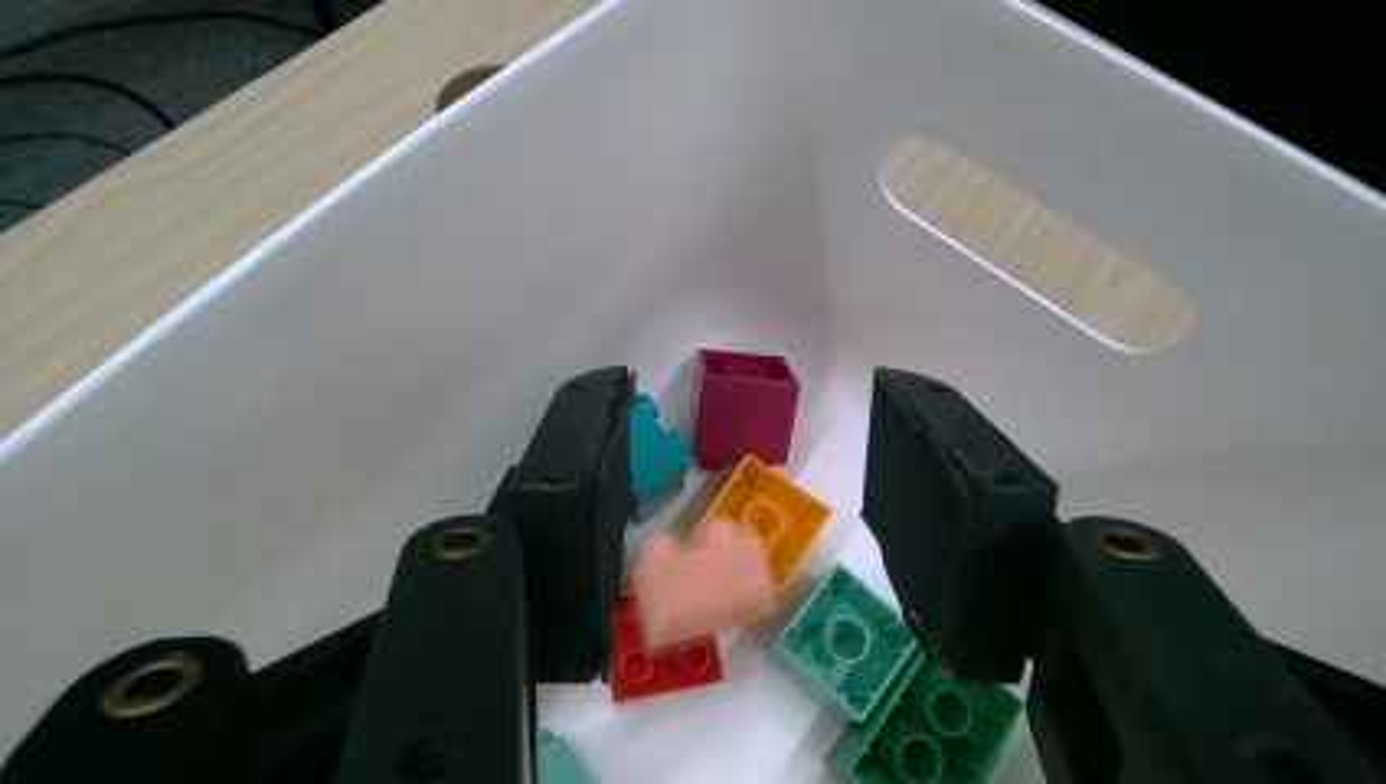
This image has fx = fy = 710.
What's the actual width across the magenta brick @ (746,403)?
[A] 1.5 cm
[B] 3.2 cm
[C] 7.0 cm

[B] 3.2 cm

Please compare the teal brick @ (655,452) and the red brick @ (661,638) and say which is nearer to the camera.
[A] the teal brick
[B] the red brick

[B] the red brick

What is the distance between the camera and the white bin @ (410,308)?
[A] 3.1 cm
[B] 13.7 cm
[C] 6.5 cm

[B] 13.7 cm

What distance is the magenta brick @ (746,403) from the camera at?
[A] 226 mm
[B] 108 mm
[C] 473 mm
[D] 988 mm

[A] 226 mm

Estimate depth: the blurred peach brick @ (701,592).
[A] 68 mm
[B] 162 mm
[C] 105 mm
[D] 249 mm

[B] 162 mm

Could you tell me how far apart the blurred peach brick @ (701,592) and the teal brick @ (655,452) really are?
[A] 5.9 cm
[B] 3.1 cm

[A] 5.9 cm

